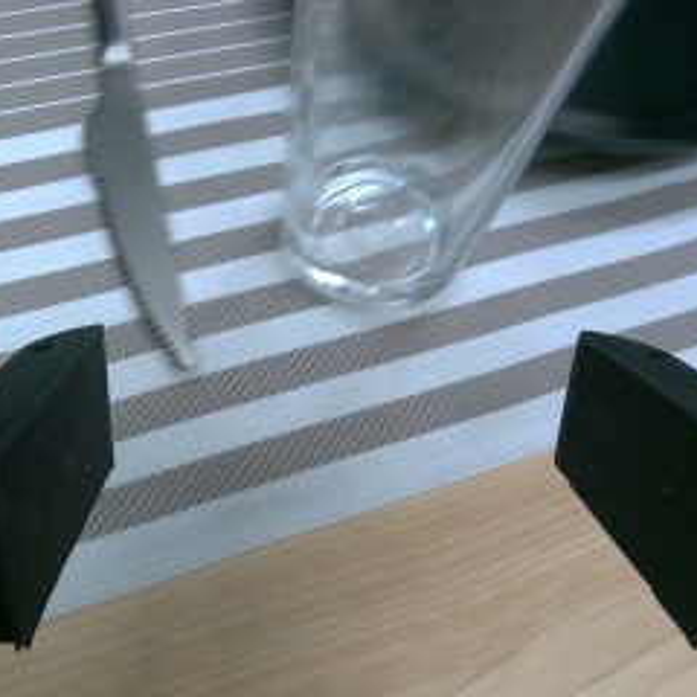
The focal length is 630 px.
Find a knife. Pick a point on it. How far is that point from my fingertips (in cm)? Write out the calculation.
Where the fingertips would meet: at (332, 390), depth ≈ 11.4 cm
Knife: at (135, 190), depth ≈ 19.7 cm
Forward = object depth − fingertip depth = 19.7 − 11.4 = 8.3 cm
Right of the fingertips ≈ -5.5 cm
Down from the fingertips ≈ -5.7 cm
Straight-line distance = √(forward² + right² + down²) = √(8.3² + (-5.5)² + (-5.7)²) = 11.5 cm
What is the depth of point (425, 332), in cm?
18.4
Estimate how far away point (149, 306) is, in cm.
17.8
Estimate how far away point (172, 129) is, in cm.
21.3
